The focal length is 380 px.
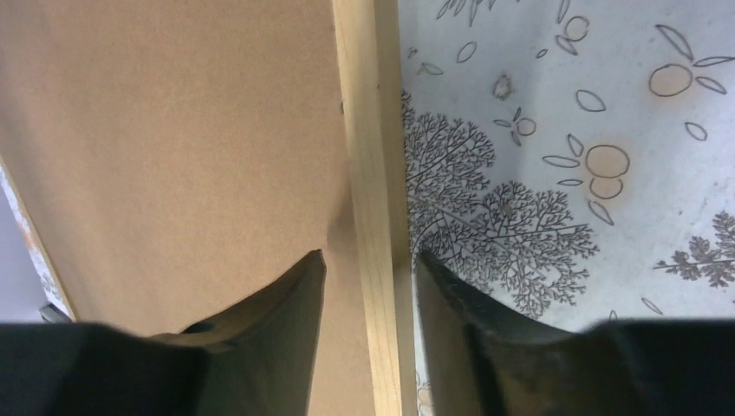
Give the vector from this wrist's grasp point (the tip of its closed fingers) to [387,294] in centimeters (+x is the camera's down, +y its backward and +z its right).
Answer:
(1.5, -0.2, 0.8)

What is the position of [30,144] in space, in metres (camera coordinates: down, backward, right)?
(-0.052, -0.285, -0.262)

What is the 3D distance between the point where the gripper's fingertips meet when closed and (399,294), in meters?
0.020

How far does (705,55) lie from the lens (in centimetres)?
8.9

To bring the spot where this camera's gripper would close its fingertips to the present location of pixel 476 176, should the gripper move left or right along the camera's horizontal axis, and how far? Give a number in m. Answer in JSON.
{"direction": "right", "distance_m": 0.037}

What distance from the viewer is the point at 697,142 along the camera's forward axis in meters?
0.095

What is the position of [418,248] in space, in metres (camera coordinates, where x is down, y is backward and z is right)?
(0.015, -0.152, 0.019)

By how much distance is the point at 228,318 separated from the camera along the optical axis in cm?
8.1

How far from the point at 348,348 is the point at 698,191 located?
0.487 ft

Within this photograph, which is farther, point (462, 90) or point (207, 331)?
point (462, 90)

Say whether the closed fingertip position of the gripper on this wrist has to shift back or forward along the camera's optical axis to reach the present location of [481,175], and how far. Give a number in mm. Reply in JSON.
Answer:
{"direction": "back", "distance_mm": 21}

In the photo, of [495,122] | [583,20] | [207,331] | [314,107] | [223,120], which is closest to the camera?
[207,331]

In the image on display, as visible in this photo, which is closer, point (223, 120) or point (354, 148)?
point (354, 148)

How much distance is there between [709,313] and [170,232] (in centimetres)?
25.1

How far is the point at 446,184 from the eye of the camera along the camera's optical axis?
136 millimetres

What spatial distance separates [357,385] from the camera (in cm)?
19.1

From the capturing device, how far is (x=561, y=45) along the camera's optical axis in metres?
0.103

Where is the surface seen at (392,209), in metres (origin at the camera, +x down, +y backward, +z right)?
(-0.001, -0.139, 0.008)

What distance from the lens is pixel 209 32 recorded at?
6.01 inches

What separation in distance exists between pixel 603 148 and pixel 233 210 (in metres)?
0.159

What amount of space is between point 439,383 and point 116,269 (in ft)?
0.966

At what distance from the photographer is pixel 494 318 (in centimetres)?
7.9

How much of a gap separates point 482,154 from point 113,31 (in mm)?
190

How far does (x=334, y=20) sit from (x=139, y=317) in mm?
292

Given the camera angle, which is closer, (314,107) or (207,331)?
(207,331)

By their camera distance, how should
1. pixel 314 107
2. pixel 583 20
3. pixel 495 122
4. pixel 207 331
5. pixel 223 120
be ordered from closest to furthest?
1. pixel 207 331
2. pixel 583 20
3. pixel 495 122
4. pixel 314 107
5. pixel 223 120

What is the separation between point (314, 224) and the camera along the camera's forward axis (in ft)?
0.537
